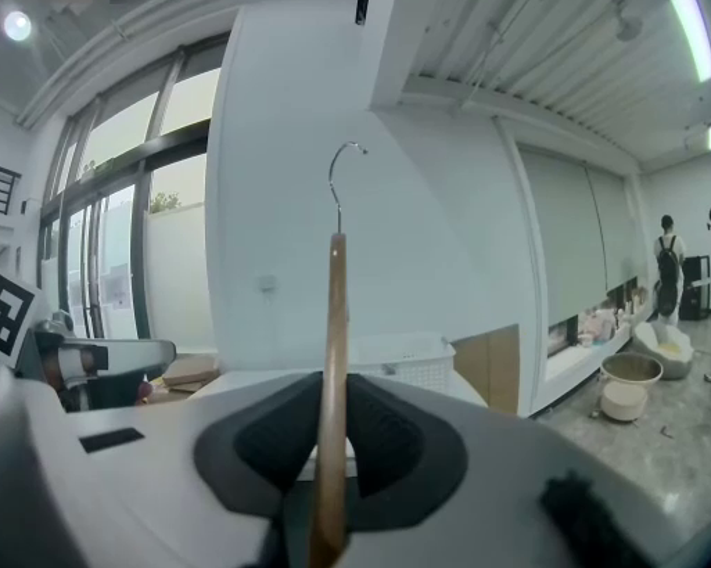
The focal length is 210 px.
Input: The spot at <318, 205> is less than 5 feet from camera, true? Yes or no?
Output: Yes
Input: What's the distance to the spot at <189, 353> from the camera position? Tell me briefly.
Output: Around 4.7 feet.
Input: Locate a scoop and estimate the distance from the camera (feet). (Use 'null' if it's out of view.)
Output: null
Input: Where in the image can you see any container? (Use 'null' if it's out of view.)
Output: <413, 366>
